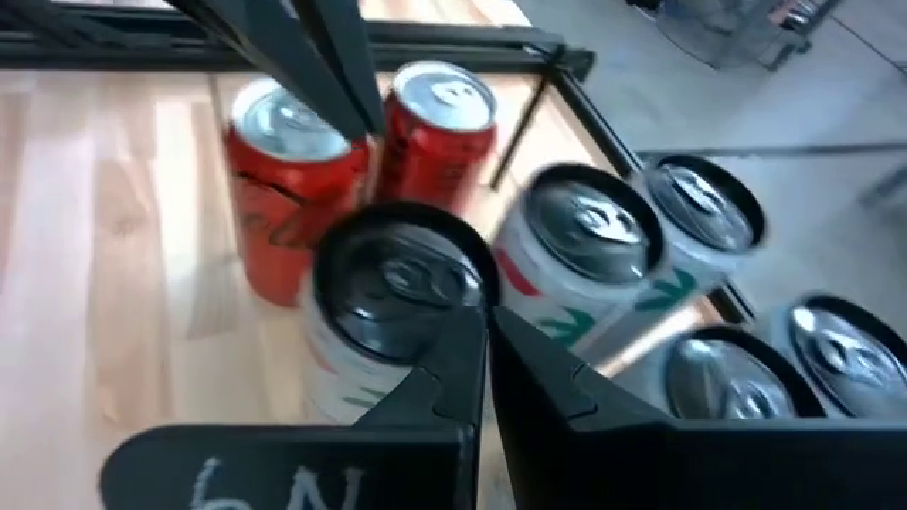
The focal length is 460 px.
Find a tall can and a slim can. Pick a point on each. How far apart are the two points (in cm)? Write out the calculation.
Tall can: at (581, 238), depth: about 15.4 cm
Slim can: at (832, 339), depth: about 15.6 cm
Gap across the image: about 9.4 cm
Depth gap = 15.6 - 15.4 = 0.2 cm
Distance = sqrt(gap across the image^2 + depth gap^2) = sqrt(9.4^2 + 0.2^2) = 9.4 cm
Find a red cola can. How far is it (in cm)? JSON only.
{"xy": [301, 169], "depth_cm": 18.8}
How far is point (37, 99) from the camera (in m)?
0.38
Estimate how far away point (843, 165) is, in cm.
250.9
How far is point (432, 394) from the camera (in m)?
0.07
